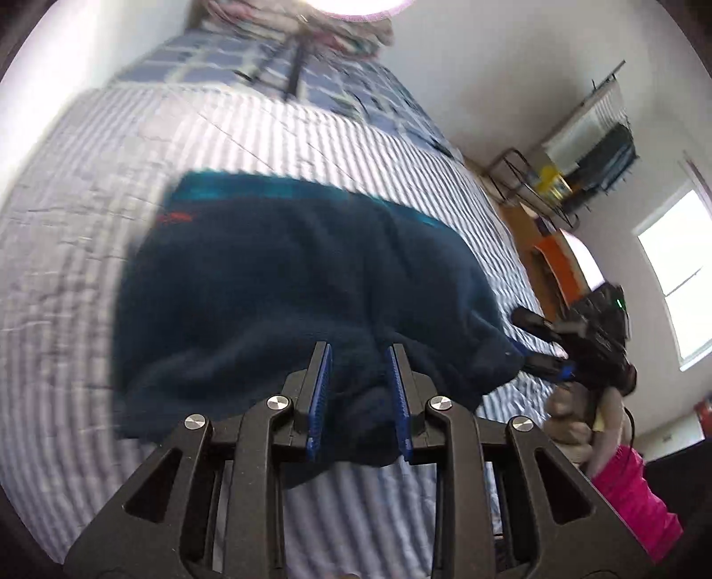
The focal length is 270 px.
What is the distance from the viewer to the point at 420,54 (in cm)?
119.8

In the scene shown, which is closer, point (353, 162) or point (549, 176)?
point (353, 162)

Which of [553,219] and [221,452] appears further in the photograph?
[553,219]

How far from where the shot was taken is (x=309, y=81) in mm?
588

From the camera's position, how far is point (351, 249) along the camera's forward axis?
0.698 ft

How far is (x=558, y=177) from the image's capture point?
6.038 ft

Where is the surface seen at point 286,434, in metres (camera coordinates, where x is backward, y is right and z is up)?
(-0.069, -0.019, -0.041)

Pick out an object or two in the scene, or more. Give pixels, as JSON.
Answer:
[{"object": "bed", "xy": [80, 250]}]

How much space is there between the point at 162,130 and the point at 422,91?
1747 millimetres

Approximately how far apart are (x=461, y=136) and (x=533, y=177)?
0.795 meters

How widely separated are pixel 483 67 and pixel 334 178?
1.804 m

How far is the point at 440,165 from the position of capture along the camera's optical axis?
64.9 cm

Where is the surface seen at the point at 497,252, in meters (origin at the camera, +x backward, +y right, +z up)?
(-0.567, 0.320, 0.082)

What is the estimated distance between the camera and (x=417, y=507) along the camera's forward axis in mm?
219

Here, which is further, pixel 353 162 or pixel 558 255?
pixel 558 255

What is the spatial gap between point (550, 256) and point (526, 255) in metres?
0.197

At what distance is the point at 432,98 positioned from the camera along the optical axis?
151.7cm

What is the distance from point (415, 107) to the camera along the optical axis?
0.919 meters
